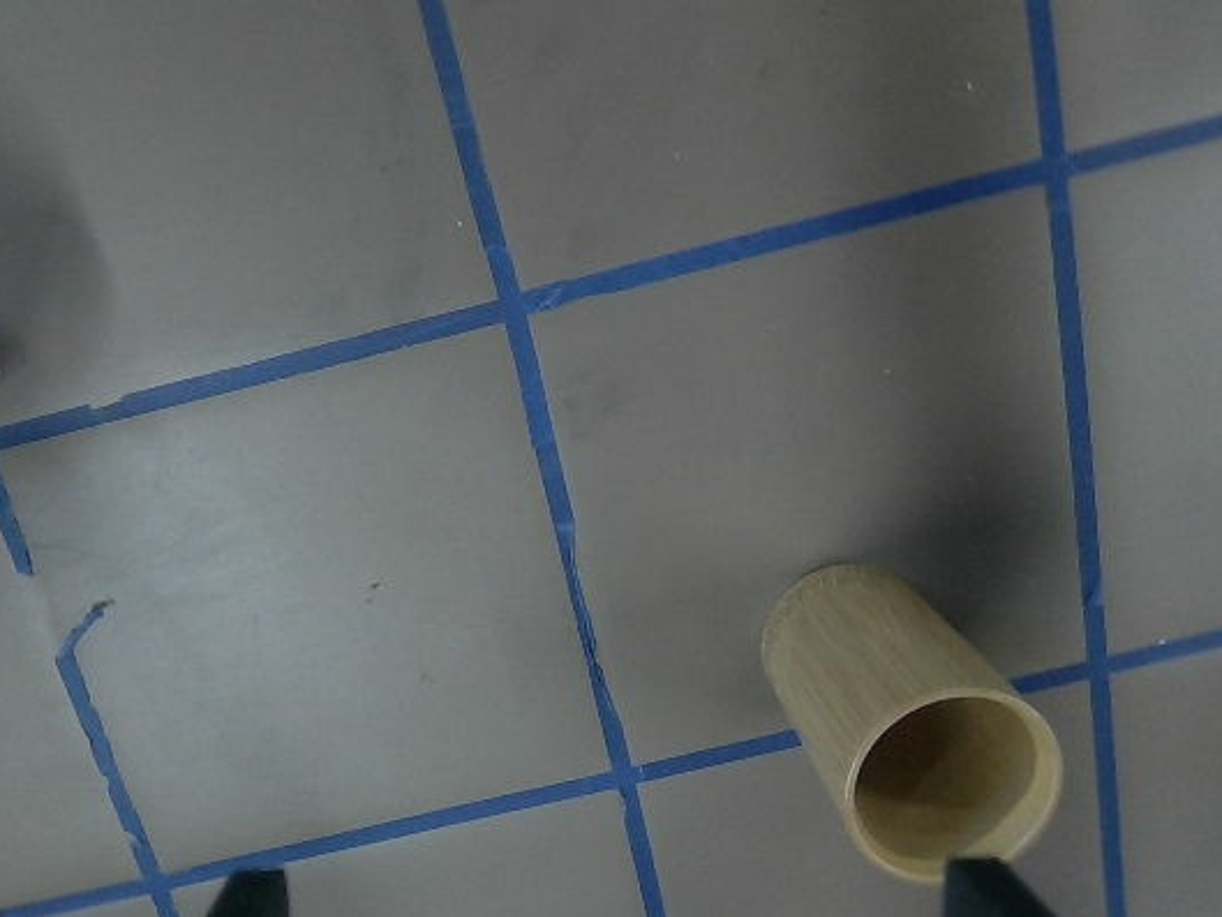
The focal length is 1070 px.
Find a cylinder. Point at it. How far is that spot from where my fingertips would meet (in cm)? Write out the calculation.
Where the fingertips would meet: at (609, 893), depth: about 16.0 cm
Cylinder: at (936, 765), depth: about 46.5 cm
Ahead = object depth - fingertip depth = 46.5 - 16.0 = 30.5 cm
Right of the fingertips: about 16.3 cm
Down from the fingertips: about 5.9 cm
Total distance = sqrt(ahead^2 + right^2 + down^2) = sqrt(30.5^2 + 16.3^2 + 5.9^2) = 35.1 cm
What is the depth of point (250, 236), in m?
0.453
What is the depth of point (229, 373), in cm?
47.0
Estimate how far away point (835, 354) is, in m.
0.476
